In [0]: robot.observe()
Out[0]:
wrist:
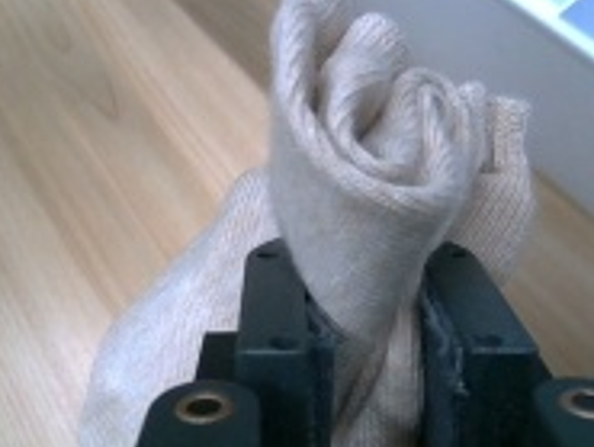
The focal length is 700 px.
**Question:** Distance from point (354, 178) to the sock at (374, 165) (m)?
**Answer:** Roughly 0.004 m.

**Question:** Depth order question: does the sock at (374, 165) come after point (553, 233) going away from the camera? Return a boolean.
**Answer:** False

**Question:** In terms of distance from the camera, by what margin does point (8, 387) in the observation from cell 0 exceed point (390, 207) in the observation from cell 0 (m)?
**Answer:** Roughly 0.162 m.

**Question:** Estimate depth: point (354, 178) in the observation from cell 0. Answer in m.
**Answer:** Roughly 0.076 m.

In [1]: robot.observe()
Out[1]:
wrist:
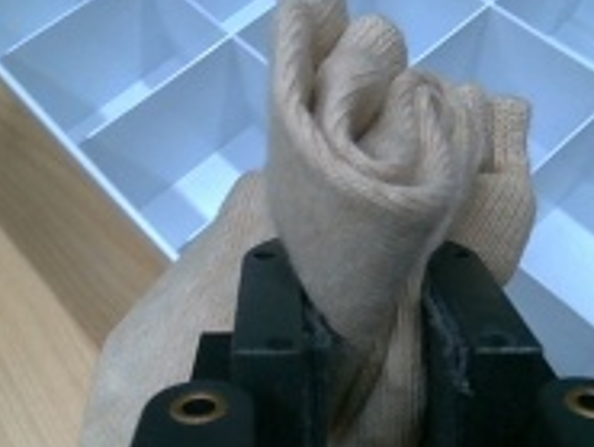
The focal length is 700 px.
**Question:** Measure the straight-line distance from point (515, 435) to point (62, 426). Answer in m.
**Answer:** Roughly 0.228 m.

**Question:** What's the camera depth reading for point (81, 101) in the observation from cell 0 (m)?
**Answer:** Roughly 0.286 m.

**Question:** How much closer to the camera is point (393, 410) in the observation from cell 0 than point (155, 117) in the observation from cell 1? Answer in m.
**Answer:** 0.188 m.

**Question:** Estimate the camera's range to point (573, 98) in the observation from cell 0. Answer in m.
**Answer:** Roughly 0.161 m.

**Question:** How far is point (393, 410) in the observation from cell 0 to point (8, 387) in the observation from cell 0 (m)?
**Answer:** Roughly 0.189 m.

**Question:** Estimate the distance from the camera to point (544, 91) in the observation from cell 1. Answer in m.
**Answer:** Roughly 0.275 m.

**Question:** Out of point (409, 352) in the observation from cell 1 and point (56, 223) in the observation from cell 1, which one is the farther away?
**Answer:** Point (56, 223) in the observation from cell 1.

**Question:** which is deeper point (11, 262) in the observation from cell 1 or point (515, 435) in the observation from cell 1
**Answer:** Point (11, 262) in the observation from cell 1.

